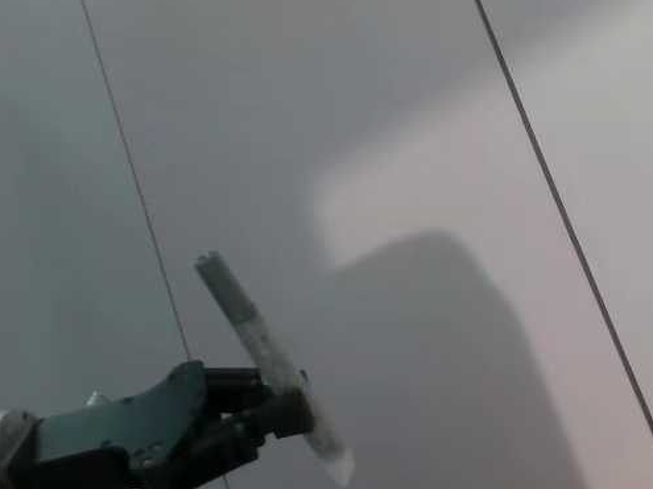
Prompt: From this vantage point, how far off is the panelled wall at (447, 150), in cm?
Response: 62.1 cm.

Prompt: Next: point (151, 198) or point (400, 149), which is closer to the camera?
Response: Point (400, 149).

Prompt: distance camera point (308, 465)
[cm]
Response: 70.4 cm.

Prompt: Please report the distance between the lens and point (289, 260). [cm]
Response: 72.0 cm.

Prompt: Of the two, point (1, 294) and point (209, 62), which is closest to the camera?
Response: Point (209, 62).

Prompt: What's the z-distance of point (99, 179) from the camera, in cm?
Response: 89.5 cm.

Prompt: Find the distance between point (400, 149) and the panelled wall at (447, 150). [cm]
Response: 4.4 cm.

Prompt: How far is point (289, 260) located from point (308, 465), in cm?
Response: 18.4 cm.

